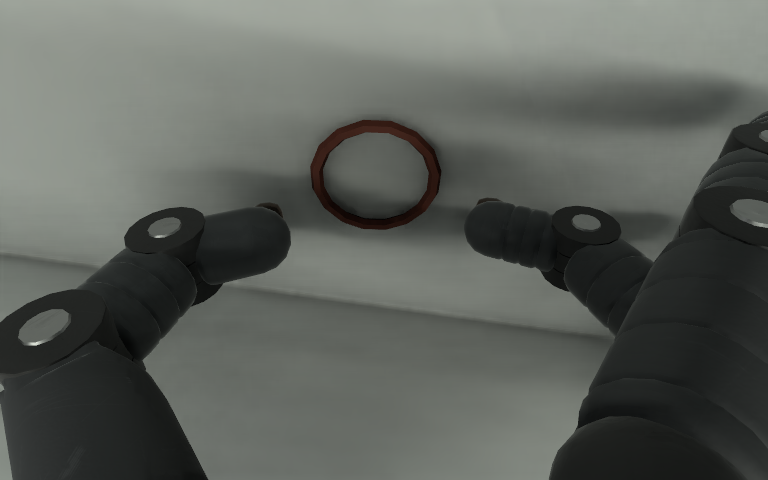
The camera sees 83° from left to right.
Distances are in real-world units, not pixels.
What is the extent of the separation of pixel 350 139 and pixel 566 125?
0.210 feet

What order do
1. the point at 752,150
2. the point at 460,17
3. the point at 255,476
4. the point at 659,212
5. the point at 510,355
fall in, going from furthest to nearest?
the point at 510,355
the point at 659,212
the point at 255,476
the point at 460,17
the point at 752,150

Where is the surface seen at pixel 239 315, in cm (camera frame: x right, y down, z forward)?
(-5.6, 2.9, 16.7)

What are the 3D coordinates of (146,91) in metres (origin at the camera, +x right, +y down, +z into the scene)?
(-0.067, -0.042, 0.122)

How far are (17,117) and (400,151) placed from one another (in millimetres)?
113

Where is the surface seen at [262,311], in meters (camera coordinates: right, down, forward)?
(-0.048, 0.028, 0.171)

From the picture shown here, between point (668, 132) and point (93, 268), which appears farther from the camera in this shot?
point (93, 268)

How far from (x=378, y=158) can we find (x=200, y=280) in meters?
0.063

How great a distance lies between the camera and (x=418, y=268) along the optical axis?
0.555ft

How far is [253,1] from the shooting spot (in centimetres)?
10.6

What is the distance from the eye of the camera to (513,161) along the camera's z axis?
0.446 ft

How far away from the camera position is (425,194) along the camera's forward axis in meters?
0.142

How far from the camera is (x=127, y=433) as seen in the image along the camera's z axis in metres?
0.066

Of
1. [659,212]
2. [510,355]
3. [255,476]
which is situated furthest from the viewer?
[510,355]

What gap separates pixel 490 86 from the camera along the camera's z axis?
4.71 inches

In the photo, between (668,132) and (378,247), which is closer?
(668,132)

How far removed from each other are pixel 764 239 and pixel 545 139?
0.075 meters

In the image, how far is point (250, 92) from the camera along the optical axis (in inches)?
4.79

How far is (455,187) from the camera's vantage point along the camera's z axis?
0.143m

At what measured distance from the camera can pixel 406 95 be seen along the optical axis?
0.122 meters

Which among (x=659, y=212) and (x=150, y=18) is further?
(x=659, y=212)

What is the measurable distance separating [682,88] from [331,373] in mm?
141

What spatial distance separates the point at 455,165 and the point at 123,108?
100mm
